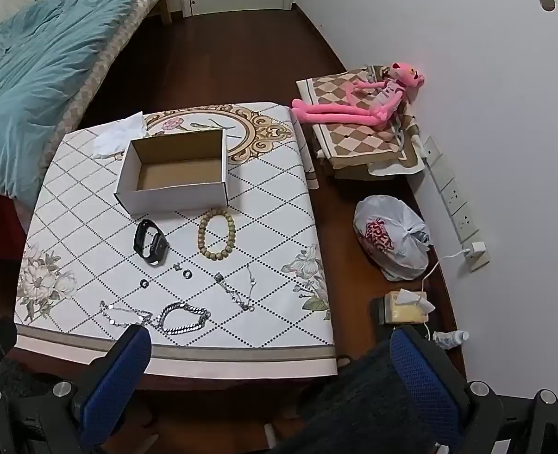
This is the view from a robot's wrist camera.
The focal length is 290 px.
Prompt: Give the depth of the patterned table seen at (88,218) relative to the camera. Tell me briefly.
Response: Estimated at 45.1 centimeters.

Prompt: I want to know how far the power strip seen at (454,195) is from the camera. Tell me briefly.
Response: Depth: 75.0 centimeters.

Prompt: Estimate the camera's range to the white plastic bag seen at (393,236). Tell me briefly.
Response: Its depth is about 77.5 centimeters.

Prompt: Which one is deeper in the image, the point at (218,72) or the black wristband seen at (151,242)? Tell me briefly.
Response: I think the point at (218,72).

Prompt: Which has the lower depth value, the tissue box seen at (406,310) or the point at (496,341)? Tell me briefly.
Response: Should be the point at (496,341).

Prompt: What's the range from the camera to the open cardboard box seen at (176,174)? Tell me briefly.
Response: About 50.4 centimeters from the camera.

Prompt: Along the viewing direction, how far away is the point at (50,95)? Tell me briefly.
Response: About 50.8 centimeters.

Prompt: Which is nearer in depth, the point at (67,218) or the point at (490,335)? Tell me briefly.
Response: The point at (67,218), by the look of it.

